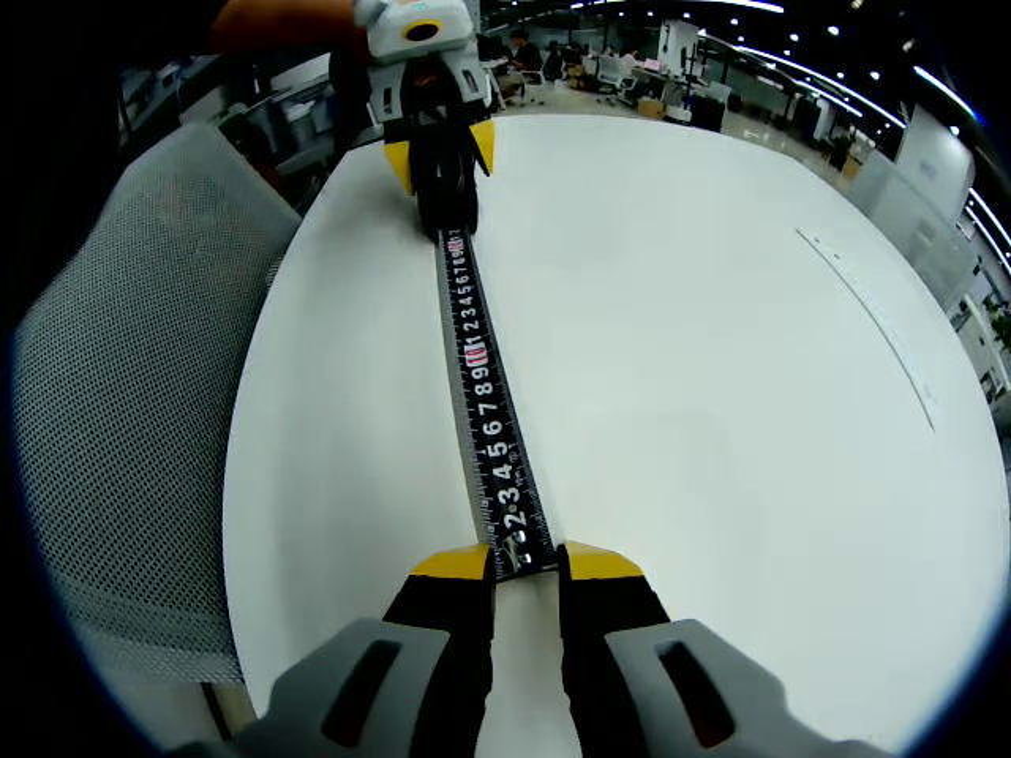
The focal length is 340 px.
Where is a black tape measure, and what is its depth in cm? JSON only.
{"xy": [499, 477], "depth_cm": 13.2}
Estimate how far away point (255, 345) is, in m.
0.195
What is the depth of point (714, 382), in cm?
16.8
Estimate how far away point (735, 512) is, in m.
0.131
